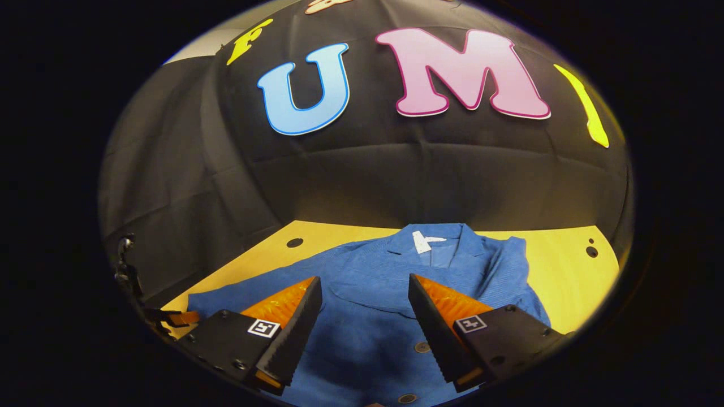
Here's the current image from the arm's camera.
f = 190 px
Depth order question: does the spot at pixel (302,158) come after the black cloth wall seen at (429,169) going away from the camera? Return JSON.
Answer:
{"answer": true}
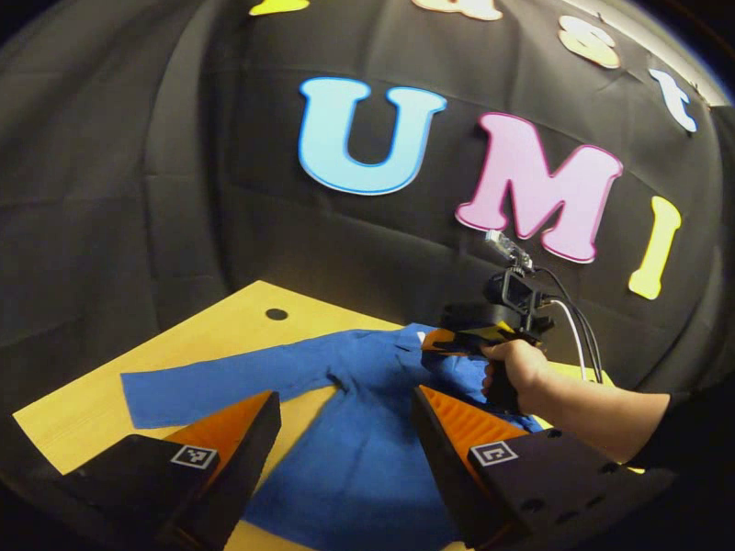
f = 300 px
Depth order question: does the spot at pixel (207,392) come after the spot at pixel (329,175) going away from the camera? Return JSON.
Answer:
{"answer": false}
